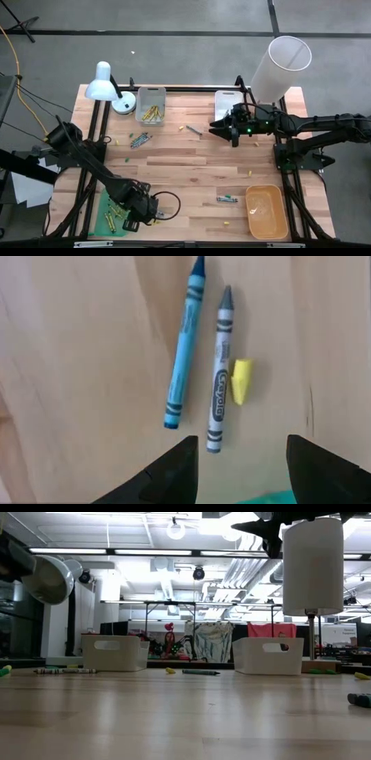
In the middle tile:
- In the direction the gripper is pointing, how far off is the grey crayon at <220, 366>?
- In the gripper's forward direction, the gap from the tips to the grey crayon at <220, 366> measures 5.0 cm.
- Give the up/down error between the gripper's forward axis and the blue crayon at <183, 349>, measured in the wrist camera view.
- To bring the jaws onto the blue crayon at <183, 349> vertically in the wrist view, the gripper should travel 3.3 cm up.
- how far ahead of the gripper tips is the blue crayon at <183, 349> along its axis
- The gripper's remaining advance to be level with the blue crayon at <183, 349> is 4.6 cm.
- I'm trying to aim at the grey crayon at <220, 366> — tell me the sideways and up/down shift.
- Relative to where the gripper currently aims, the grey crayon at <220, 366> lies 1.0 cm to the left and 2.3 cm up.
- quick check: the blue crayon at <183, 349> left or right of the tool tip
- The side of the gripper that the blue crayon at <183, 349> is on is the left.
